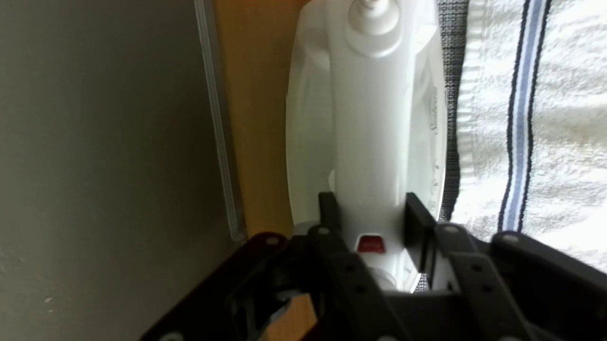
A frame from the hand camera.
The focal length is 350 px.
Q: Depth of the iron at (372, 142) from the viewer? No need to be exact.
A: 0.14 m
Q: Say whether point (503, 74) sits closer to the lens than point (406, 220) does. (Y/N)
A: N
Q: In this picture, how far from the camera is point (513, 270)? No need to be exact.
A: 0.11 m
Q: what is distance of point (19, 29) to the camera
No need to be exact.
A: 0.38 m
